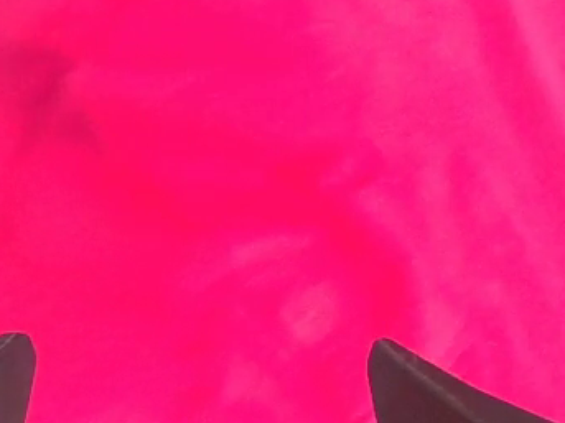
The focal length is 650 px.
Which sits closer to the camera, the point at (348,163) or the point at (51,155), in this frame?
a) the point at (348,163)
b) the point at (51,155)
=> b
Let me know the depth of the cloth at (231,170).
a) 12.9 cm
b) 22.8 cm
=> b
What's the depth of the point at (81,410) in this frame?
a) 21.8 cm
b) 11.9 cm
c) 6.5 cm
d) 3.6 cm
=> a
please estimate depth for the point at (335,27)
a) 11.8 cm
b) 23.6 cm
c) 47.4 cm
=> b
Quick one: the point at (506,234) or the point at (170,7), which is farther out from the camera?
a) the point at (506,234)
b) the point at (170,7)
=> a
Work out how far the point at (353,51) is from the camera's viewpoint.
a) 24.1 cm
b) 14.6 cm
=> a
